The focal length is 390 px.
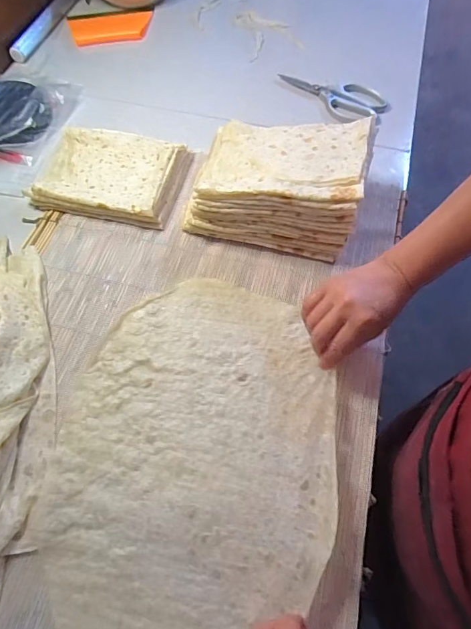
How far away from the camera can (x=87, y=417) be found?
458 mm

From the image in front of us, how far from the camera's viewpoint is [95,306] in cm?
52.1

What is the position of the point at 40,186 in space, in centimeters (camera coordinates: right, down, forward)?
(-29.1, -19.1, 56.2)

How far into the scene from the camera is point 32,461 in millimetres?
438

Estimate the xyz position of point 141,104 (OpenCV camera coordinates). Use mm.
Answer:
(-171, -382, 684)

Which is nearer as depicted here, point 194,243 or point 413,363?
point 194,243

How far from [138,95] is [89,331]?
1.489 ft

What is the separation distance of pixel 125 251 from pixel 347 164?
0.32 m

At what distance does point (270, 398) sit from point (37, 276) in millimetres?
353

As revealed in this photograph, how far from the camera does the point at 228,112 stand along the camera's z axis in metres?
0.69

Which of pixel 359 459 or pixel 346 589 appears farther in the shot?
pixel 359 459

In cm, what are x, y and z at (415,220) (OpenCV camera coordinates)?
(85.1, -44.8, 185.8)

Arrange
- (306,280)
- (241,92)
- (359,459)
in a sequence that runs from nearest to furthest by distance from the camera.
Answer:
1. (359,459)
2. (306,280)
3. (241,92)

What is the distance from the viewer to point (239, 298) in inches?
20.68

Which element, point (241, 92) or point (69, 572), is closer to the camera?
point (69, 572)

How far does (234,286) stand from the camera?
53.3 cm

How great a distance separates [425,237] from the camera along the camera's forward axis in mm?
416

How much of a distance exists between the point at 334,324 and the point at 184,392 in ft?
0.63

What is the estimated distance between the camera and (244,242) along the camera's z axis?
55.4 cm

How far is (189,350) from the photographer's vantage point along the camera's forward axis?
1.617 ft

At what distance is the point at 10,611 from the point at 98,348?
271 mm

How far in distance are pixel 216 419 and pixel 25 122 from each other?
22.45 inches

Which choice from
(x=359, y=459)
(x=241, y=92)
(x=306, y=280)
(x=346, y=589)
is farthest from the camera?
(x=241, y=92)
